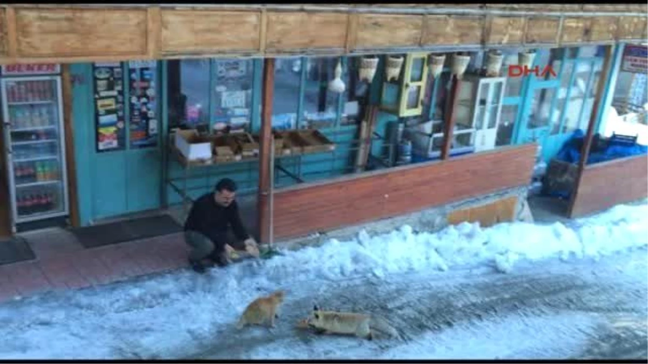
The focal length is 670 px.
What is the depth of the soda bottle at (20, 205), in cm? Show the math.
Endpoints: (21, 192), (21, 216)
Physical size ≈ 32.6 cm
Apparent size = 216 - 192 = 24 px
Distance = focal length · physical size / apparent size = 670 · 32.6 / 24 = 910.1 cm
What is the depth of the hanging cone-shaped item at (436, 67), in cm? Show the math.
Endpoints: (436, 54), (436, 77)
Physical size ≈ 37.0 cm
Apparent size = 77 - 54 = 23 px
Distance = focal length · physical size / apparent size = 670 · 37.0 / 23 = 1077.8 cm
